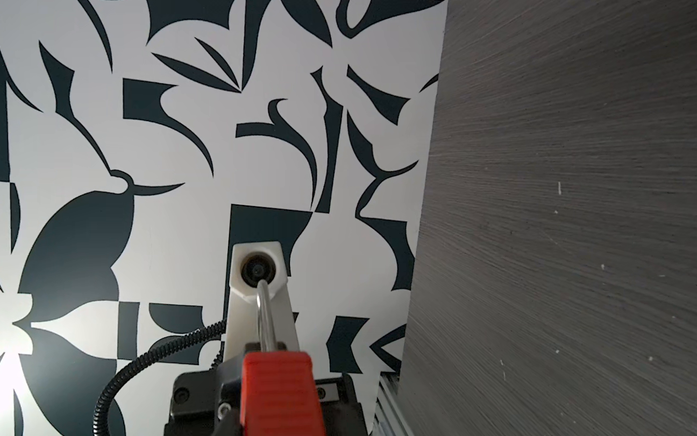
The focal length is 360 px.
How far from the spot at 308,417 is the spot at 445,240?
A: 420 millimeters
B: 1959 millimeters
C: 4228 millimeters
D: 907 millimeters

A: 420 millimeters

For the spot at 445,240 and the spot at 341,412, whose distance to the camera is larger?
A: the spot at 445,240
B: the spot at 341,412

A: the spot at 445,240

Measure the spot at 341,412 to the spot at 512,81, straight line.
A: 195 millimeters
B: 102 millimeters
C: 370 millimeters
D: 54 millimeters

C: 370 millimeters

Which is the more faraway one, the spot at 130,315 or the spot at 475,176?
A: the spot at 130,315
B: the spot at 475,176

A: the spot at 130,315

Depth estimate for the spot at 512,81, please.
A: 386 millimeters
B: 178 millimeters
C: 38 millimeters
D: 82 millimeters

A: 386 millimeters

